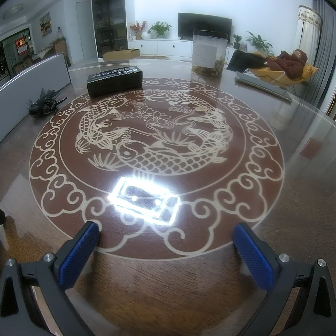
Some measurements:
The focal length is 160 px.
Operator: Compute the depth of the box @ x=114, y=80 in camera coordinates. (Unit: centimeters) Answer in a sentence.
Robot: The box @ x=114, y=80 appears at a camera distance of 24.9 centimeters.
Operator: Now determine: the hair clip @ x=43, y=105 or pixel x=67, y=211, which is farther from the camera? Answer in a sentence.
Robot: Of the hair clip @ x=43, y=105 and pixel x=67, y=211, the camera is farther from the hair clip @ x=43, y=105.
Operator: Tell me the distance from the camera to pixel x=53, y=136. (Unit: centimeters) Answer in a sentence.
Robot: The distance between the camera and pixel x=53, y=136 comes out to 19.0 centimeters.
